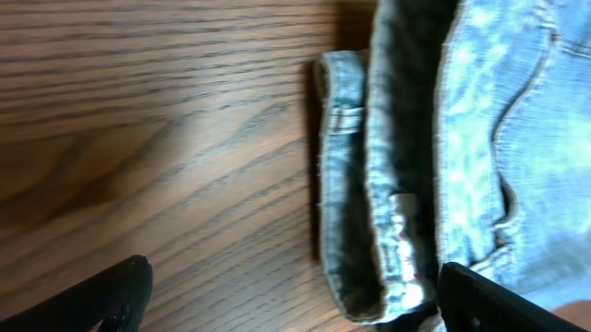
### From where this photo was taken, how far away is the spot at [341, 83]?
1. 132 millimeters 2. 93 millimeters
1

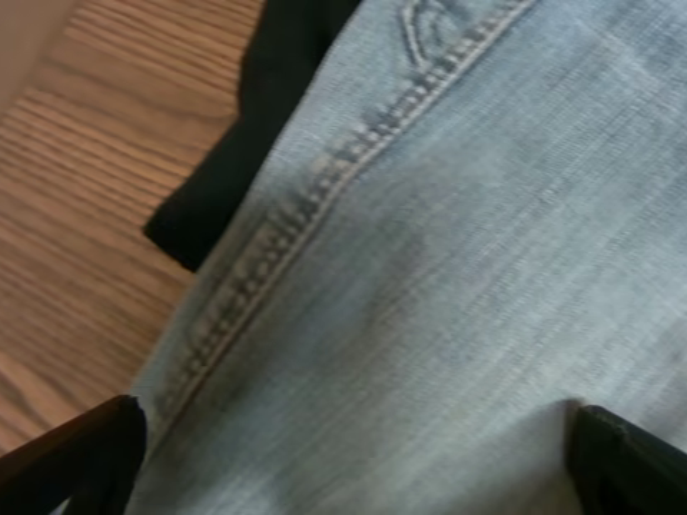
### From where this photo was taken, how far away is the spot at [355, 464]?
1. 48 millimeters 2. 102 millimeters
2

